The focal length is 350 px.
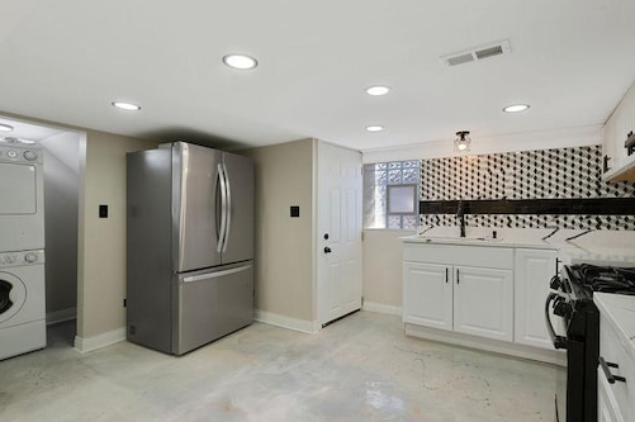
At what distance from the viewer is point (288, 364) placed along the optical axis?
2.88 m

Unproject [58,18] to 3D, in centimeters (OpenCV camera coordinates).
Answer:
(-100, -75, 137)

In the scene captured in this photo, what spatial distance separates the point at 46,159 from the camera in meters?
4.03

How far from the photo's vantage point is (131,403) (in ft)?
7.62

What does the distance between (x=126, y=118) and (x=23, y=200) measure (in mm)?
1245

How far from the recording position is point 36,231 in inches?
126

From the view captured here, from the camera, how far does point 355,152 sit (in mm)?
4272

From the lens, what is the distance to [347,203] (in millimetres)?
4152

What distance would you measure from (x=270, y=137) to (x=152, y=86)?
1.52 meters

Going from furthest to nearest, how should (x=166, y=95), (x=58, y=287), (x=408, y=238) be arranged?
(x=58, y=287) > (x=408, y=238) > (x=166, y=95)

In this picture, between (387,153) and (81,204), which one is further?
(387,153)

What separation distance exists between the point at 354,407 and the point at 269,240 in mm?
2099

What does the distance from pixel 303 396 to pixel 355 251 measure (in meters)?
2.12

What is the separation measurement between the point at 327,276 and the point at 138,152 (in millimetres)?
2257

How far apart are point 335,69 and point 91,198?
2627 mm

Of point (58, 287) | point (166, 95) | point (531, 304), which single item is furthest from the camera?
point (58, 287)

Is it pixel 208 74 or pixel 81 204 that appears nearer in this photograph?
pixel 208 74

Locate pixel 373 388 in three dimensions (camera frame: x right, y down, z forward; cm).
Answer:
(40, 126, 247)

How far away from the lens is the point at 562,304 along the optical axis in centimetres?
153

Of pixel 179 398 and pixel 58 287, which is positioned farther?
pixel 58 287

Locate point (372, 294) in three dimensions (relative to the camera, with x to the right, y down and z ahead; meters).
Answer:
(0.69, 1.05, 4.36)

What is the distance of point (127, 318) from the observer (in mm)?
3434

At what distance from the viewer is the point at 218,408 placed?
7.36ft
